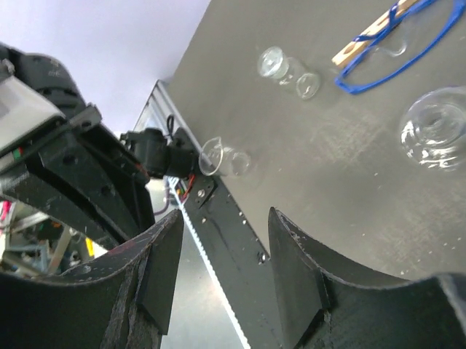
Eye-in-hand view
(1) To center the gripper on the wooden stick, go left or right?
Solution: right
